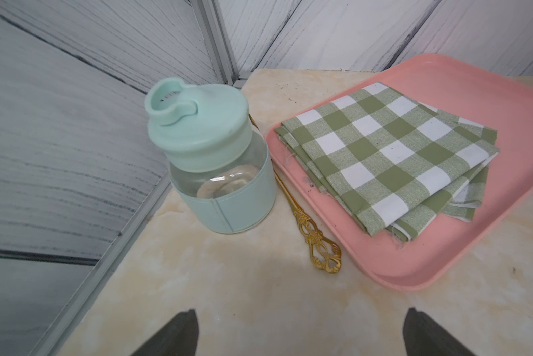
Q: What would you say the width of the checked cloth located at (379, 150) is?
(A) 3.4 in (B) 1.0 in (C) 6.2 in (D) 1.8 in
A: C
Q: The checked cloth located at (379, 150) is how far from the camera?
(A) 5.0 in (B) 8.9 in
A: B
